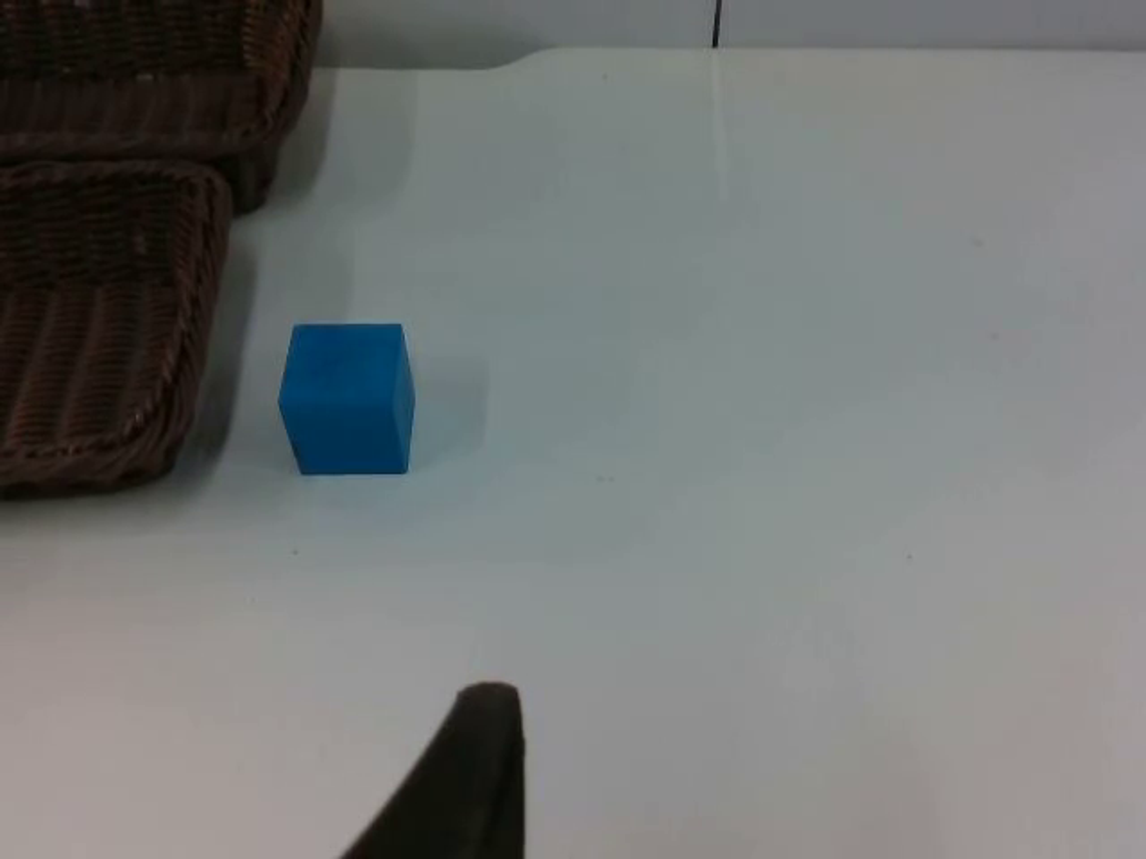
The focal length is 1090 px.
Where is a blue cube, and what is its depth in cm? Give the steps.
Pixel: (348, 383)
Opposite edges: (347, 324), (347, 473)
Apparent size = 473 - 324 = 149 px
True size: about 6.7 cm
Depth = focal length * true size / apparent size = 1090 * 6.7 / 149 = 49.0 cm
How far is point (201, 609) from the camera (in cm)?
45.5
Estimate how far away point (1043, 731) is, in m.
0.417
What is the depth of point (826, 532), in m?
0.477
